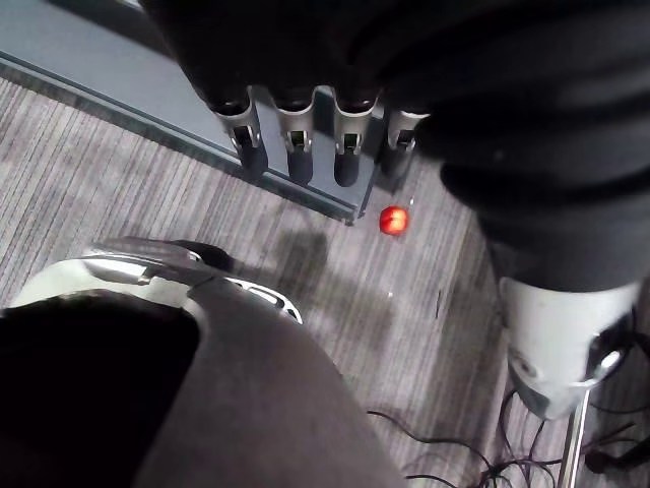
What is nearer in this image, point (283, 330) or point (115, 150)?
point (283, 330)

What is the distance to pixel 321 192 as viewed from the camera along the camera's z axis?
0.481 m

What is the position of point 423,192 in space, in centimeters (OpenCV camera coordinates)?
(19.2, -13.1, 67.1)

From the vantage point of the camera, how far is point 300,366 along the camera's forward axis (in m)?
0.117

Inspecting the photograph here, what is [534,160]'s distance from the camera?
5.9cm

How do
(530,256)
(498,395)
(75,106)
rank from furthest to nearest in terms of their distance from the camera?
(498,395) > (75,106) > (530,256)

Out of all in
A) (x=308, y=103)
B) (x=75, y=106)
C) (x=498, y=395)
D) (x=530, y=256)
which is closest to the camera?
(x=530, y=256)

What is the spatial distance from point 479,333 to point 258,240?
52.1cm

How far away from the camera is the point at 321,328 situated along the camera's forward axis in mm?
603

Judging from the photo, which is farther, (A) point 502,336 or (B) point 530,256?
(A) point 502,336

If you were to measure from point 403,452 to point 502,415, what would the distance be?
0.812 ft

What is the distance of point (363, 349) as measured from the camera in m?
0.622

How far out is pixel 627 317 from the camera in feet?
0.281

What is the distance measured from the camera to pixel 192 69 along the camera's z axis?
0.081 m

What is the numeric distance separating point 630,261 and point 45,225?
0.690 meters

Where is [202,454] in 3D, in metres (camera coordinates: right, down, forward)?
(-0.032, 0.050, 0.076)

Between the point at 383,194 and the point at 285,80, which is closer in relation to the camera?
the point at 285,80

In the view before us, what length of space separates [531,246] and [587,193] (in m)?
0.018

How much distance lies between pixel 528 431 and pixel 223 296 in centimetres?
83.9

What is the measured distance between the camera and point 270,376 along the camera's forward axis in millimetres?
106

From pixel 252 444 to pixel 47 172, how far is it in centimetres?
64.2

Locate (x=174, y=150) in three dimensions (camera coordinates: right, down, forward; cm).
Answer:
(-28.9, -18.3, 55.5)

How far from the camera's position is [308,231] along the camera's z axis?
60.7 cm
